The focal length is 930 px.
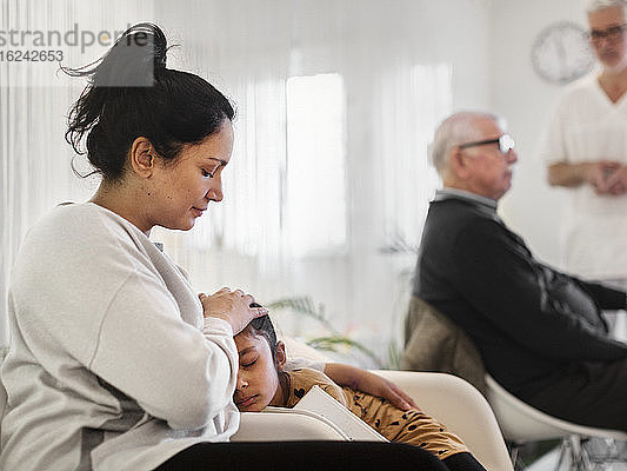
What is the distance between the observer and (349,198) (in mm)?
3674

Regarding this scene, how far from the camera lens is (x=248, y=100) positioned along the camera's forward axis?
256 centimetres

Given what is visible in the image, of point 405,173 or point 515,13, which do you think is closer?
point 405,173

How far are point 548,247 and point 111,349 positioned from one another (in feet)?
12.8

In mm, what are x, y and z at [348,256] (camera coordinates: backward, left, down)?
(-3703, -140, 82)

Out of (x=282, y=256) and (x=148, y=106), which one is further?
(x=282, y=256)

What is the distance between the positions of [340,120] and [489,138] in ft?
2.58

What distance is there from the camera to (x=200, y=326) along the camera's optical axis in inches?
57.0

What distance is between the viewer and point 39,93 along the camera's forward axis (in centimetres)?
189

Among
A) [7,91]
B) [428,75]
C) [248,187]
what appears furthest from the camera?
[428,75]

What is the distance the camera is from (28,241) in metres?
1.34

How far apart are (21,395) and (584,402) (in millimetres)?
1671

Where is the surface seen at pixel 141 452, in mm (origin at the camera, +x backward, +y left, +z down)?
(-1260, 231, 292)

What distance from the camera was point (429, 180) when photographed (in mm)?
4323

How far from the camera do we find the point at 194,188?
4.91 feet

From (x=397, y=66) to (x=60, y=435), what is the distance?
10.00 feet

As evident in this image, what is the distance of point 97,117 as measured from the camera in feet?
4.99

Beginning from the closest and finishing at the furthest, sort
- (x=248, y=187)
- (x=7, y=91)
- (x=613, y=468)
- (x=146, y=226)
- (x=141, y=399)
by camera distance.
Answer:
(x=141, y=399) → (x=146, y=226) → (x=7, y=91) → (x=248, y=187) → (x=613, y=468)

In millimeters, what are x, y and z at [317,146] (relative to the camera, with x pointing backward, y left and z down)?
(-3338, -13, -318)

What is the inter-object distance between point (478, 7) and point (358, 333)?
216 cm

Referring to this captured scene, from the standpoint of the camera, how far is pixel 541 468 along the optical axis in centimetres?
383

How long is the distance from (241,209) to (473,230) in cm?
67
